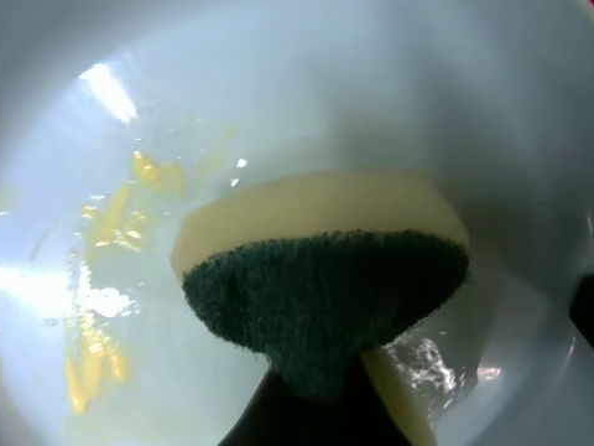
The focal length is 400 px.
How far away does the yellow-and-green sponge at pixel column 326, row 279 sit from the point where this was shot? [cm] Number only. 7.0
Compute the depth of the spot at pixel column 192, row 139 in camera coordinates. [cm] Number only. 9.2
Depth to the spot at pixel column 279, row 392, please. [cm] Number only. 7.0
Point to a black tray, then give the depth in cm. not in view
